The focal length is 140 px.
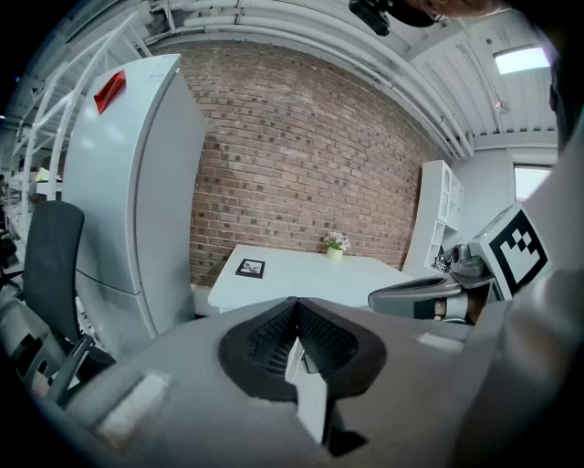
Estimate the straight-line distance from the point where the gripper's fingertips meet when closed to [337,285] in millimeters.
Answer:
555

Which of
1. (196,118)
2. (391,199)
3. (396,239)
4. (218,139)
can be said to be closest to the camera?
(196,118)

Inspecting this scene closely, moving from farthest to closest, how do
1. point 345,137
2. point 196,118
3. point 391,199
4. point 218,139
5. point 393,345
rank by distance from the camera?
point 391,199, point 345,137, point 218,139, point 196,118, point 393,345

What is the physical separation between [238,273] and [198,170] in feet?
2.444

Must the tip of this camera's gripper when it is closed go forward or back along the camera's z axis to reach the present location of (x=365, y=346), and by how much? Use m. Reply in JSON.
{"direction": "back", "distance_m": 0.068}

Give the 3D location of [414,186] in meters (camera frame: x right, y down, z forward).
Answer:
(1.385, -0.510, 1.238)

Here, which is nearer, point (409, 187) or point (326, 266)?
point (326, 266)

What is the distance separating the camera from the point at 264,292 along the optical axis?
44.9cm

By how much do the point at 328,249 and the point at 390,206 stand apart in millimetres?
805

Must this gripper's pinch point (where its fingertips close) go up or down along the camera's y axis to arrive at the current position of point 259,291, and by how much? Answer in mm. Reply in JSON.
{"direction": "down", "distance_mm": 158}

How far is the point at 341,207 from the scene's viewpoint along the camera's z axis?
1057 millimetres

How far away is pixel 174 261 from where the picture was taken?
23.40 inches

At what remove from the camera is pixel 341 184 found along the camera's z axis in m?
1.018

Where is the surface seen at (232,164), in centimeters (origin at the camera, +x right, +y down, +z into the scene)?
(-40.5, -43.7, 81.0)

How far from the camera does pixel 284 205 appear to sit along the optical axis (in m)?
0.947

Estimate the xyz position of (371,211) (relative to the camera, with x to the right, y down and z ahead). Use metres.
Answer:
(0.702, -0.178, 1.138)

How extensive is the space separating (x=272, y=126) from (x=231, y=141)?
298 mm

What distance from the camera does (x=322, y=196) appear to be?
1.001m

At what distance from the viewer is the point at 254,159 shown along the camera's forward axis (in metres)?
0.836

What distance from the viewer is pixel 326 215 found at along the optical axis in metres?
1.037

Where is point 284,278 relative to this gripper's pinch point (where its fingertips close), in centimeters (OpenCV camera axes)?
(-5.0, 15.2, 47.1)

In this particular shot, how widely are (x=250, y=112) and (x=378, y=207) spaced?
4.263 feet

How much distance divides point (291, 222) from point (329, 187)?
1.297 ft

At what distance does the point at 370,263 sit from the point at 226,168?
1.274 metres

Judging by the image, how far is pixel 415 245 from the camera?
4.017 ft

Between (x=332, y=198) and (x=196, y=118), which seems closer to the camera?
(x=196, y=118)
